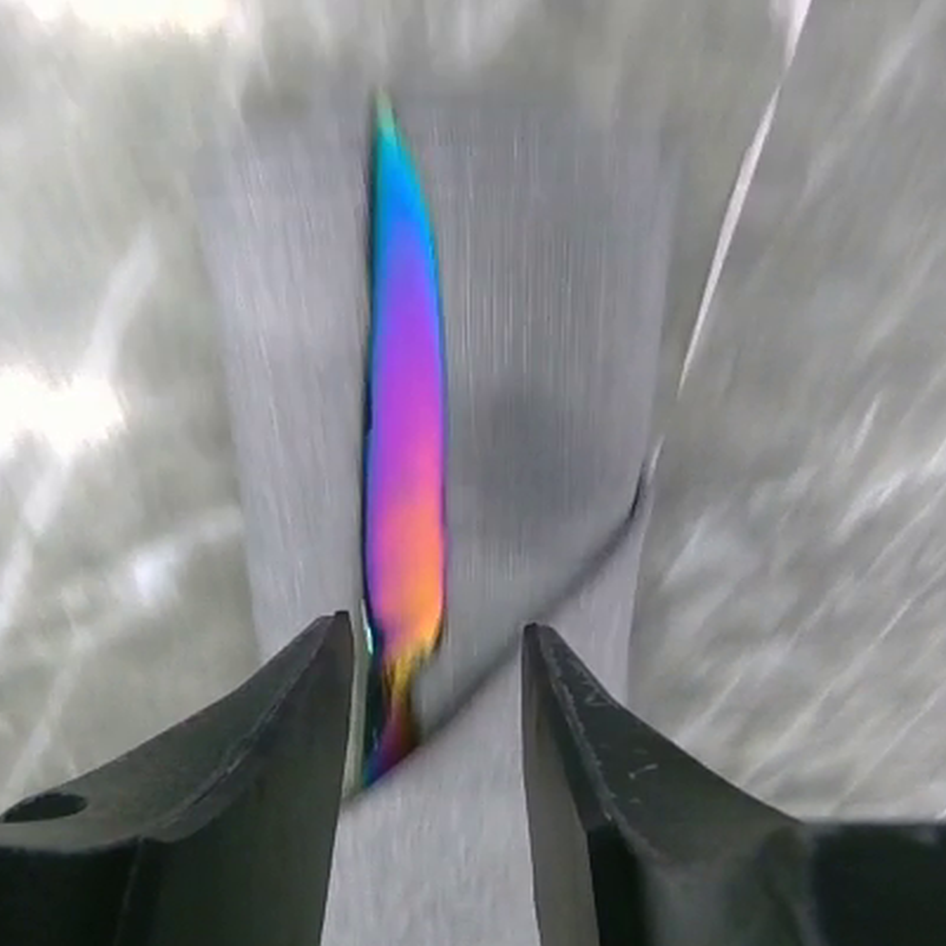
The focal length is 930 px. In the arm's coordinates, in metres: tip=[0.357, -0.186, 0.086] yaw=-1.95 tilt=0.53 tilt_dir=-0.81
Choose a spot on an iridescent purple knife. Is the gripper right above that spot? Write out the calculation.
Iridescent purple knife: pixel (406, 428)
Spot straight below the gripper: (382, 501)
Error right in the picture ≈ 0.007 m
Error up in the picture ≈ 0.016 m
Picture right, in the arm's axes = (cos(yaw), sin(yaw)) = (cos(-1.95), sin(-1.95)) = (-0.370, -0.929)
Picture up, in the arm's axes = (-sin(yaw), cos(yaw)) = (0.929, -0.370)
Move = error right * picture right + error up * picture up = 0.007 * (-0.370, -0.929) + 0.016 * (0.929, -0.370) = (0.012, -0.012) m
Goal = tip + move = (0.357, -0.186) + (0.012, -0.012) = (0.369, -0.198) m
Distance to move = sqrt(0.012^2 + (-0.012)^2) = 0.017 m
Lined up (within 0.02 m)? 0.017 < 0.02, so yes
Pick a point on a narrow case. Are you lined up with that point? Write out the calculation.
Narrow case: pixel (546, 359)
Spot straight below the gripper: (382, 501)
Error right in the picture ≈ 0.038 m
Error up in the picture ≈ 0.029 m
Picture right, in the arm's axes = (cos(yaw), sin(yaw)) = (cos(-1.95), sin(-1.95)) = (-0.370, -0.929)
Picture up, in the arm's axes = (-sin(yaw), cos(yaw)) = (0.929, -0.370)
Move = error right * picture right + error up * picture up = 0.038 * (-0.370, -0.929) + 0.029 * (0.929, -0.370) = (0.013, -0.046) m
Goal = tip + move = (0.357, -0.186) + (0.013, -0.046) = (0.370, -0.232) m
Distance to move = sqrt(0.013^2 + (-0.046)^2) = 0.048 m
Lined up (within 0.02 m)? 0.048 >= 0.02, so no
